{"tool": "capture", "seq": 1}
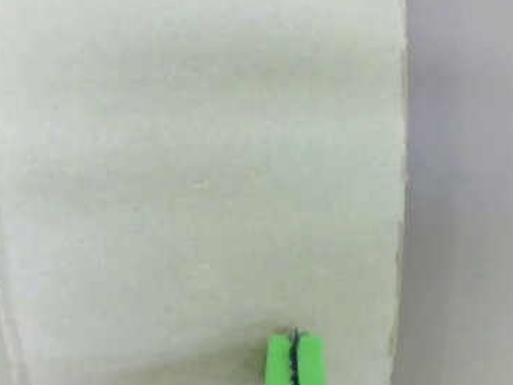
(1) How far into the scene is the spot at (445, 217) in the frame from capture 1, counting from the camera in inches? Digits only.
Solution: 8.5
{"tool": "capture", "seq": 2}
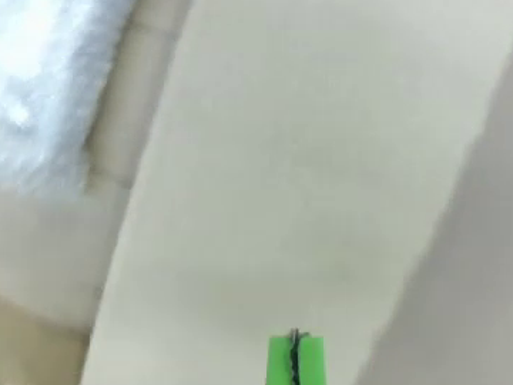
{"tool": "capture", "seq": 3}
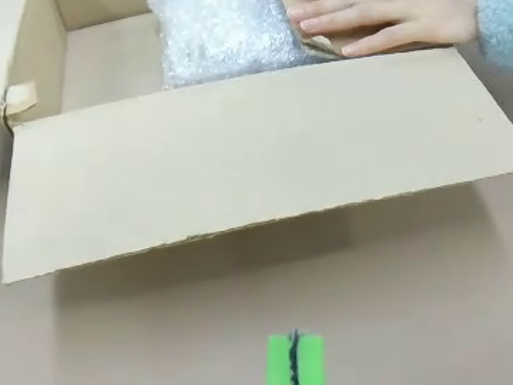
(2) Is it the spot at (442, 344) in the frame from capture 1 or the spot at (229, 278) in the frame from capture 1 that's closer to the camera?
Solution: spot at (229, 278) in the frame from capture 1
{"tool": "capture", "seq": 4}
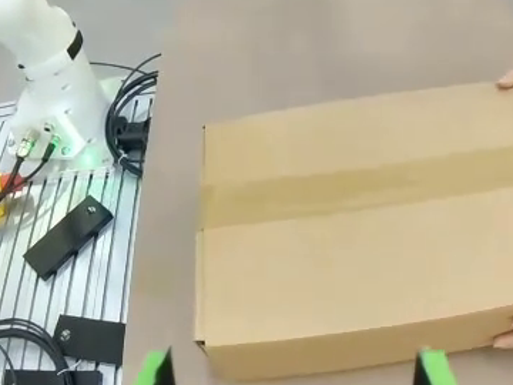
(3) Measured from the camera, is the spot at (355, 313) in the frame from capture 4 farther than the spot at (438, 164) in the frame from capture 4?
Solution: no
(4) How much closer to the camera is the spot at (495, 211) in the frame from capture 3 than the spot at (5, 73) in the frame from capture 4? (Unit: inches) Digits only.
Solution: 77.0
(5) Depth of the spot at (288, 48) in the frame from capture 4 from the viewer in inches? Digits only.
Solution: 29.6
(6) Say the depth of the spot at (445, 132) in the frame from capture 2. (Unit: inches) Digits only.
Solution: 7.6
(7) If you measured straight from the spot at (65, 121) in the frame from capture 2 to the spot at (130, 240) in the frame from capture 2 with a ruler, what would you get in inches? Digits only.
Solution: 3.4
